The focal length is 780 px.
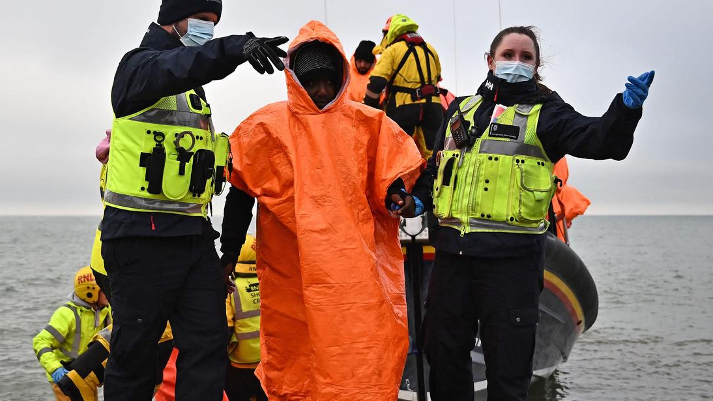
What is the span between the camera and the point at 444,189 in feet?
12.6

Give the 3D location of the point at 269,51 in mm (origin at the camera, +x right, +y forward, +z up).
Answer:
(-332, 2987, 567)

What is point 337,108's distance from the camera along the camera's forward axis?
12.2 ft

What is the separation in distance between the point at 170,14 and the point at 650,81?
2.17 meters

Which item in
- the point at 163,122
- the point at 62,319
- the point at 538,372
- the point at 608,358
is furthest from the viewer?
the point at 608,358

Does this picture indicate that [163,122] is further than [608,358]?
No

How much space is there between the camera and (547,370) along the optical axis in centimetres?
903

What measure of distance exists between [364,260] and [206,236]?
735 mm

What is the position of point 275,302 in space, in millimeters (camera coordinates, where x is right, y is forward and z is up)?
(-398, 3845, -498)

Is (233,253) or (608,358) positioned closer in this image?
(233,253)

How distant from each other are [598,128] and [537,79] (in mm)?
615

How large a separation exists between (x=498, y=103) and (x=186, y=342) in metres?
1.86

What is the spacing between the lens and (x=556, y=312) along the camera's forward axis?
726cm

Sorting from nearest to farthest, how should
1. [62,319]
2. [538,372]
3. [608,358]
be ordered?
[62,319] < [538,372] < [608,358]

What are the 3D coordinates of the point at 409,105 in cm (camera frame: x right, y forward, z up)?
(46, 677, 83)

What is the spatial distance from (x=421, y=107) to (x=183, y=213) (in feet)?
12.1

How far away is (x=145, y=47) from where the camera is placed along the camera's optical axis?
3.54 meters

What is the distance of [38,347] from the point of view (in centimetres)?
637

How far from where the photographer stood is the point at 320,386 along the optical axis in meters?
3.52

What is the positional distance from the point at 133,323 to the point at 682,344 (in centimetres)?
1365

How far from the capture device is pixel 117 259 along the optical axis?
344 cm

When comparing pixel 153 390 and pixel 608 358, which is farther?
pixel 608 358

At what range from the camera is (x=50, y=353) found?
6286 millimetres
